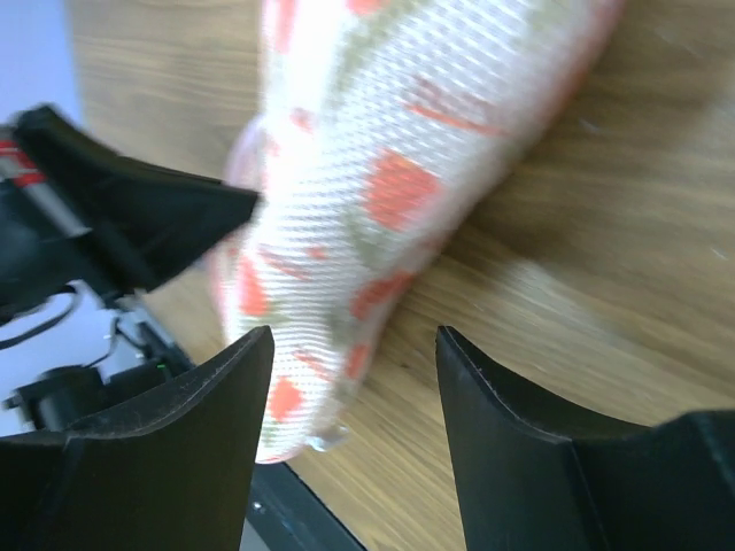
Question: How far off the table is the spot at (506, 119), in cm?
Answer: around 4.4 centimeters

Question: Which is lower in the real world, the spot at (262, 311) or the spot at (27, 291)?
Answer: the spot at (262, 311)

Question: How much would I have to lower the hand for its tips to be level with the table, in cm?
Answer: around 6.9 centimeters

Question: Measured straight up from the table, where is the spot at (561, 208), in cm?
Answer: around 0.0 centimeters

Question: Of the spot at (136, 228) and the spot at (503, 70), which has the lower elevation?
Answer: the spot at (503, 70)

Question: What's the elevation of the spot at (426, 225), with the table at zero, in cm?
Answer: around 4.6 centimeters

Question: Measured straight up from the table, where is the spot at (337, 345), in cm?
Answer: around 5.7 centimeters

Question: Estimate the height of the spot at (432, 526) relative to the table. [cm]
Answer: around 0.0 centimeters

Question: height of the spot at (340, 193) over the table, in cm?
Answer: around 6.5 centimeters

